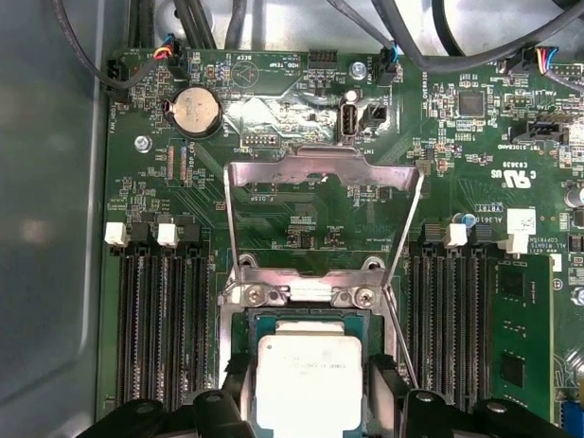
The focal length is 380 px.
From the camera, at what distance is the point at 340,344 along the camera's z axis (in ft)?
0.502

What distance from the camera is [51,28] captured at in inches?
5.07

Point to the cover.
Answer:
(322, 172)

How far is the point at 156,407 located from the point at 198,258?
69 mm

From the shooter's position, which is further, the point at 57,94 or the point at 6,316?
the point at 57,94

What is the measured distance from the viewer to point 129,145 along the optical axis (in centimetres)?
16.4

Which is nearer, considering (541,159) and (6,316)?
(6,316)

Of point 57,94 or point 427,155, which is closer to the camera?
point 57,94

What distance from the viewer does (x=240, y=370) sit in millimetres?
137

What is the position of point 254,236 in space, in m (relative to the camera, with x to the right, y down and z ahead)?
(-0.016, 0.007, 0.163)

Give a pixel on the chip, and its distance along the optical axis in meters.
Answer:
(309,383), 0.152 meters

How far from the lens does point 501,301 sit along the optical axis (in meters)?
0.152

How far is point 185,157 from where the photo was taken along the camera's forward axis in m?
0.165

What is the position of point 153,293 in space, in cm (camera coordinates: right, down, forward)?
(-5.9, 3.2, 15.8)

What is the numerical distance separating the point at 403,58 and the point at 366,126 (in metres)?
0.037

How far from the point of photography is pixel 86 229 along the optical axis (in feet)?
0.503

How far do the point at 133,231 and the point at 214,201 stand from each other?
0.116ft

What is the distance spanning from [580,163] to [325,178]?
116 millimetres

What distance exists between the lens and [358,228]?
6.47 inches
